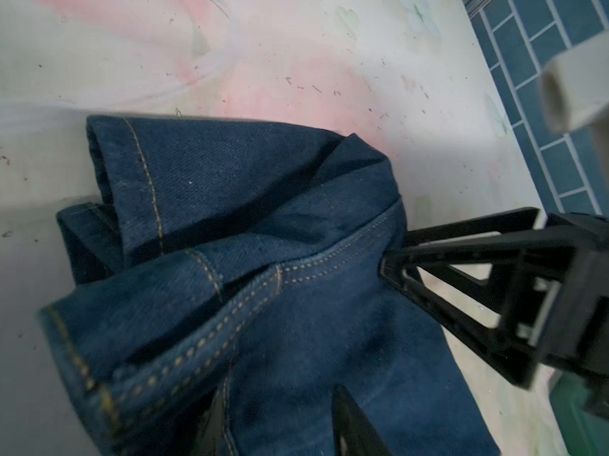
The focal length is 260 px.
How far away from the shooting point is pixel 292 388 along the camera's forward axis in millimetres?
122

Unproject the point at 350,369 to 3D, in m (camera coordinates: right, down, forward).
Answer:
(0.024, 0.074, 0.142)

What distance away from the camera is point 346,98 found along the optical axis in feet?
0.859

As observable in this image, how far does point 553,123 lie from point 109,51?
0.227 metres

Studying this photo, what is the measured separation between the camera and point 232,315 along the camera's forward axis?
0.083 m

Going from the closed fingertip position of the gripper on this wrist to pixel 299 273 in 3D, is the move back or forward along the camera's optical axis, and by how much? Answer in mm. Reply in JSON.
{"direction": "forward", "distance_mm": 23}

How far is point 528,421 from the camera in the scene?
30.2 centimetres

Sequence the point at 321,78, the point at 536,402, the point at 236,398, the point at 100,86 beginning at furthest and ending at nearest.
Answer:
1. the point at 536,402
2. the point at 321,78
3. the point at 100,86
4. the point at 236,398

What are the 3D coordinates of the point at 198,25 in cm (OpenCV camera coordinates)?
(-7.7, -13.6, 18.3)

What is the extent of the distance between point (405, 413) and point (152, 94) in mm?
238

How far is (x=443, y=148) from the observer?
1.158 feet

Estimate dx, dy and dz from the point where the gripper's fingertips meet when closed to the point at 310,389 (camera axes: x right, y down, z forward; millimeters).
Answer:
(12, 22, 34)

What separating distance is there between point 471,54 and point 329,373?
591 millimetres

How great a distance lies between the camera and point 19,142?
108 mm

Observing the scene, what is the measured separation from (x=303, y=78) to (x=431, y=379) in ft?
0.783

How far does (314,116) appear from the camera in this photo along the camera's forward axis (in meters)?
0.229

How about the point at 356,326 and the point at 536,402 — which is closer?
the point at 356,326

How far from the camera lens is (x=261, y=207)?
145 mm

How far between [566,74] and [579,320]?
3.43 inches

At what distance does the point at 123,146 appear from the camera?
9.4cm

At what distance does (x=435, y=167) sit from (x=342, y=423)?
31.2cm

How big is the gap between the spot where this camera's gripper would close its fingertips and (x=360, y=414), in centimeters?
3.1

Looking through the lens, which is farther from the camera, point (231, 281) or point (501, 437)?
point (501, 437)

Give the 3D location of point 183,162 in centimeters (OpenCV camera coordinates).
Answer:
(-5.5, -2.7, 11.2)

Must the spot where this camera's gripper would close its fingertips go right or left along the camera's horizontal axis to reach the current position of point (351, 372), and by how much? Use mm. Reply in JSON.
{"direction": "right", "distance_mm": 36}

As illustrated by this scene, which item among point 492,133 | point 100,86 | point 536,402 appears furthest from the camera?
point 492,133

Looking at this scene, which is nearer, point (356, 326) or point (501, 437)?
point (356, 326)
